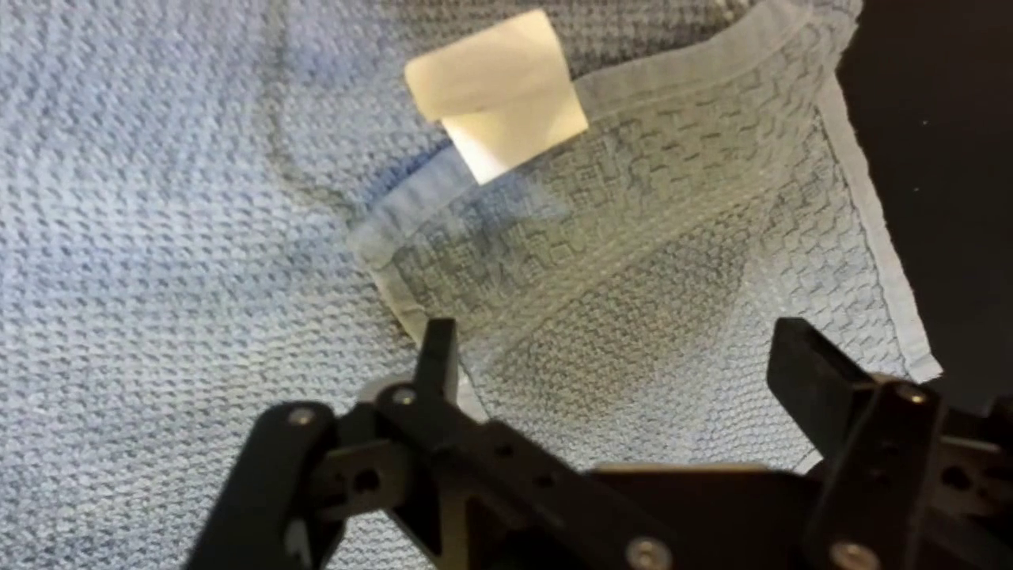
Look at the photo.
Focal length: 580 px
To be horizontally centred in the photo, the towel at (219, 141) would need to move right.
Which way the towel at (219, 141) moves to reach the white tag at (491, 85), left or right in the image: right.
